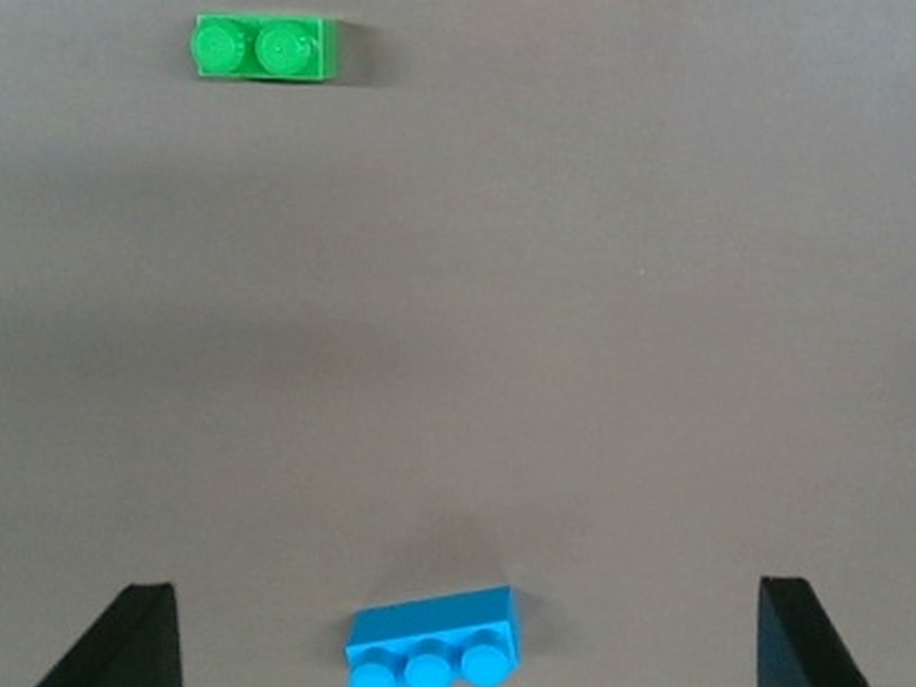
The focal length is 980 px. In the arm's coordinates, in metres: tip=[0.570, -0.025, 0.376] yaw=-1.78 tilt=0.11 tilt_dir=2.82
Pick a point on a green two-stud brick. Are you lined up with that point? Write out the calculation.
Green two-stud brick: at (233, 46)
Spot straight below the gripper: (525, 204)
Error right in the image ≈ -0.140 m
Error up in the image ≈ 0.089 m
Image right, in the arm's axes = (cos(yaw), sin(yaw)) = (cos(-1.78), sin(-1.78)) = (-0.208, -0.978)
Image up, in the arm's axes = (-sin(yaw), cos(yaw)) = (0.978, -0.208)
Move = error right · image right + error up · image up = -0.140 · (-0.208, -0.978) + 0.089 · (0.978, -0.208) = (0.116, 0.118) m
Goal = tip + move = (0.570, -0.025) + (0.116, 0.118) = (0.686, 0.093) m
Length of the move = √(0.116² + 0.118²) = 0.165 m
Lined up (within 0.02 m)? 0.165 ≥ 0.02, so no
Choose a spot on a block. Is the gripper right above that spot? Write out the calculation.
Block: at (422, 645)
Spot straight below the gripper: (525, 204)
Error right in the image ≈ -0.063 m
Error up in the image ≈ -0.246 m
Image right, in the arm's axes = (cos(yaw), sin(yaw)) = (cos(-1.78), sin(-1.78)) = (-0.208, -0.978)
Image up, in the arm's axes = (-sin(yaw), cos(yaw)) = (0.978, -0.208)
Move = error right · image right + error up · image up = -0.063 · (-0.208, -0.978) + (-0.246) · (0.978, -0.208) = (-0.227, 0.113) m
Goal = tip + move = (0.570, -0.025) + (-0.227, 0.113) = (0.343, 0.088) m
Length of the move = √((-0.227)² + 0.113²) = 0.254 m
Lined up (within 0.02 m)? 0.254 ≥ 0.02, so no
